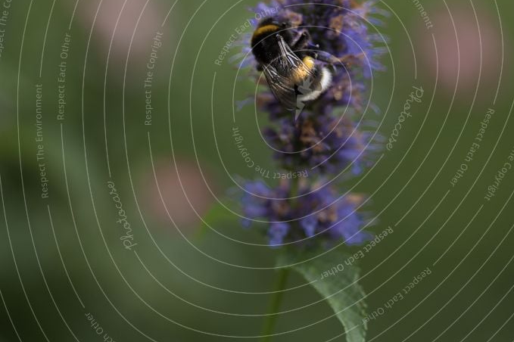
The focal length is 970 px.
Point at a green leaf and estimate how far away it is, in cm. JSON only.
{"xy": [335, 293], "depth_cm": 17.8}
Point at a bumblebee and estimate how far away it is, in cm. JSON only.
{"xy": [291, 63], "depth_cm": 19.7}
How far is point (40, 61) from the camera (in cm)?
21.9
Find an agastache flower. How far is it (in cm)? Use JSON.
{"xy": [325, 116], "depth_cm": 19.8}
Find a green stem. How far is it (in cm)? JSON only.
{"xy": [266, 339], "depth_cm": 19.8}
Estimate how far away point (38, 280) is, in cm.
21.9
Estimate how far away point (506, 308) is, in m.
0.278
